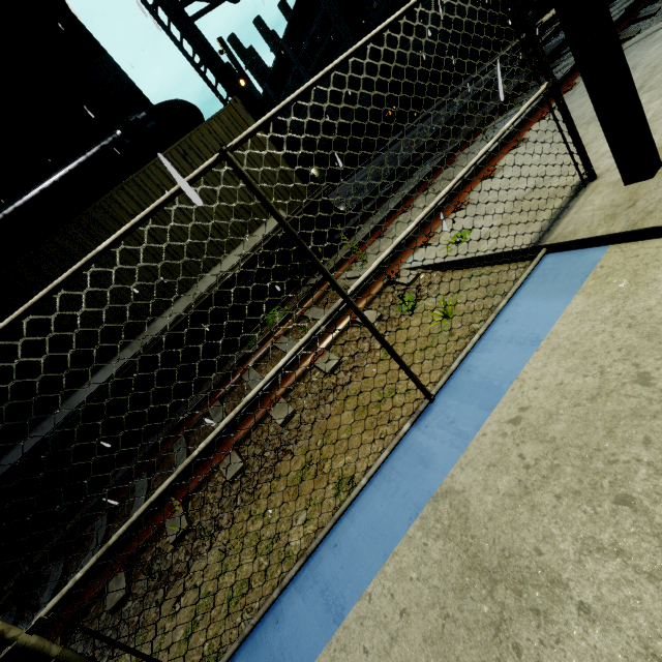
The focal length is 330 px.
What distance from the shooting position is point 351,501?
7.19ft

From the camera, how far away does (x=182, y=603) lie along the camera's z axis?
8.90 feet

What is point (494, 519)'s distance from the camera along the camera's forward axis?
1.58m

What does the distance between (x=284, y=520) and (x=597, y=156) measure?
14.6 ft

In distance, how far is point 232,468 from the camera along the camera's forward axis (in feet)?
11.6

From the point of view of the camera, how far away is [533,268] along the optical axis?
2.74m

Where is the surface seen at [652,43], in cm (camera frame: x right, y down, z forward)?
(443, -396, 456)

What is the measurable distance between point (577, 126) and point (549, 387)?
411 cm

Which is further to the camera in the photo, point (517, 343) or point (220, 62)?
point (220, 62)

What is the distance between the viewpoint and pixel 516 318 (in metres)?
2.50

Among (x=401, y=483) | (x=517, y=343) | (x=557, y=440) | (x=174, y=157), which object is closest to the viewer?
(x=557, y=440)

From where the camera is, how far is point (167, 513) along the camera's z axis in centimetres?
357

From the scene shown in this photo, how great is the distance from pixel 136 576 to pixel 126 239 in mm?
6120

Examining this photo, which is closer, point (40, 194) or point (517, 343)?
point (517, 343)

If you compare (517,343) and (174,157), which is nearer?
(517,343)

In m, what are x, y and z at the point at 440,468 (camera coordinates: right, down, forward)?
(0.66, 0.82, 1.99)

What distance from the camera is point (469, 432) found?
6.68 ft

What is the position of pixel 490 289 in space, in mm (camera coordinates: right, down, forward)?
(1491, -391, 3088)

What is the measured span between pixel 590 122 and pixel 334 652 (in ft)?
18.6

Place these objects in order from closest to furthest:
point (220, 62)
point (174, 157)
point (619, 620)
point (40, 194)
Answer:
point (619, 620) → point (174, 157) → point (40, 194) → point (220, 62)

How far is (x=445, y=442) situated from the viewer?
2.10 meters

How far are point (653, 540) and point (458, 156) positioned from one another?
794cm

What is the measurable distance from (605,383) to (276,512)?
249cm
